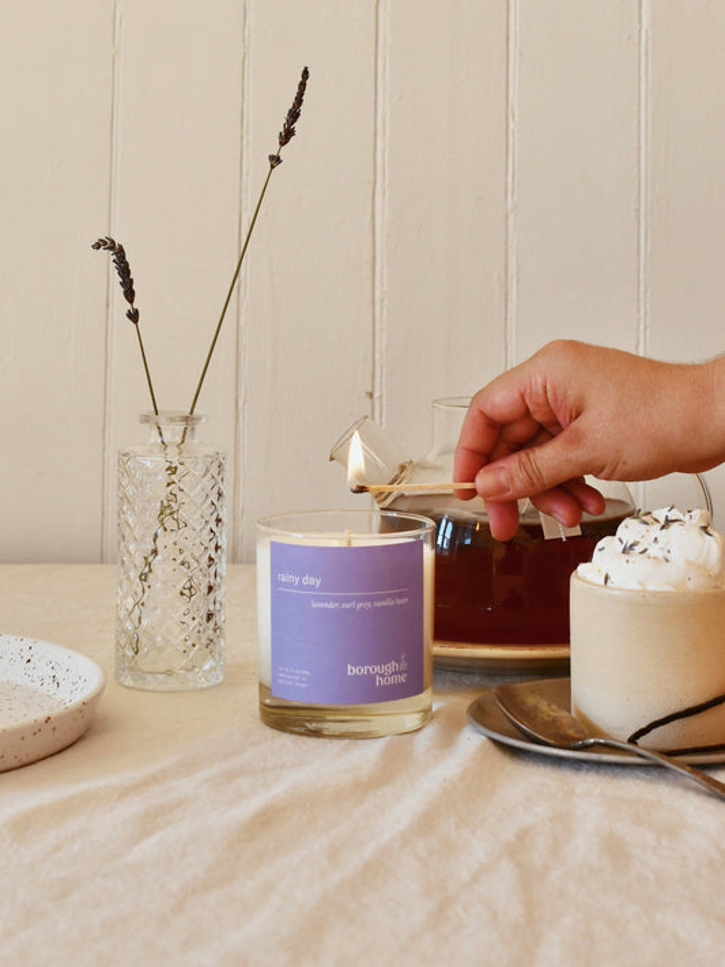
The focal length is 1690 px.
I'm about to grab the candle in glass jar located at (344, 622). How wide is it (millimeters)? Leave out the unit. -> 78
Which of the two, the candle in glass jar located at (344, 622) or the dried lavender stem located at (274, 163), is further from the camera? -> dried lavender stem
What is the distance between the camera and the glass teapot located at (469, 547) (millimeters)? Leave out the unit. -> 862
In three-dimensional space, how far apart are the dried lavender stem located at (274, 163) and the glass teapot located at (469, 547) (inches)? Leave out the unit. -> 9.3
